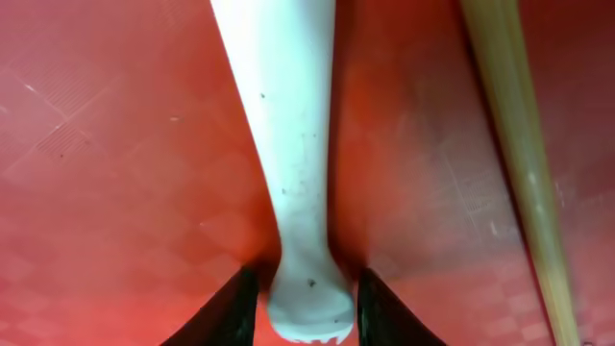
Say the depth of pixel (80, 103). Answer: 62 mm
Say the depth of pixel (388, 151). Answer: 71 mm
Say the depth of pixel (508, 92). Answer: 62 mm
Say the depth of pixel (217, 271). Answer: 94 mm
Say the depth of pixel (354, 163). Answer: 72 mm
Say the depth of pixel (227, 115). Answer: 64 mm
